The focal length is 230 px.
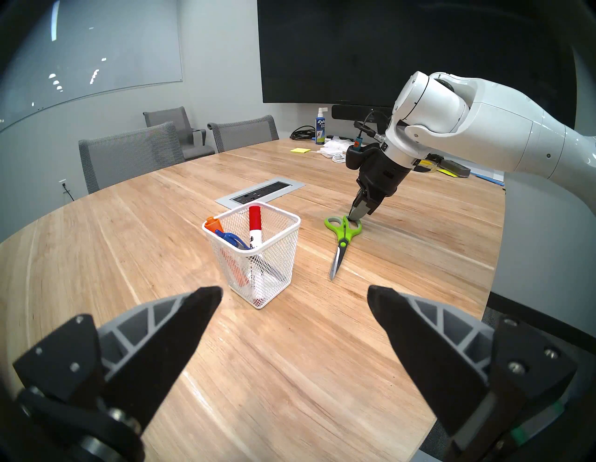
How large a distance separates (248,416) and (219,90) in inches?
91.31

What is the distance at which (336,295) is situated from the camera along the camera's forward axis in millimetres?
320

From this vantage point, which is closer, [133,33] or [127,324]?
[127,324]

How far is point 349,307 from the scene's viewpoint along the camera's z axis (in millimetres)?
302

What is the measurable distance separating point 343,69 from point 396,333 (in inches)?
50.89

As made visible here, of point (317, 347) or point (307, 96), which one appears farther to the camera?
point (307, 96)

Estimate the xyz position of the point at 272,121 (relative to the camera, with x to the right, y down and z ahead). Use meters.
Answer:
(-0.153, -0.671, 1.374)

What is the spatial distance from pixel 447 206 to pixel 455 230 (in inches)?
5.12

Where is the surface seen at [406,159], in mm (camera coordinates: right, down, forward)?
(179, -114, 354)

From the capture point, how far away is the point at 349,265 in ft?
1.231

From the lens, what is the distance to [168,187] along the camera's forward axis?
706 mm

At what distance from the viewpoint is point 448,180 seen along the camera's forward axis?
73.4 cm

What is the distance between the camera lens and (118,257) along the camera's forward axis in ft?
1.297

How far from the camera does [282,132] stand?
1.644 m

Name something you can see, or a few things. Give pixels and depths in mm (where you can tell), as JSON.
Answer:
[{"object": "blue pen", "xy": [230, 240]}, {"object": "red-capped marker", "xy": [254, 222], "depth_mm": 316}, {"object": "white mesh pen holder", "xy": [267, 271]}, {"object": "orange-capped marker", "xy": [212, 224], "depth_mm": 272}]

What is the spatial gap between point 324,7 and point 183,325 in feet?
4.722

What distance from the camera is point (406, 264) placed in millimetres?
373

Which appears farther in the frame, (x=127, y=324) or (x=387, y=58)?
(x=387, y=58)
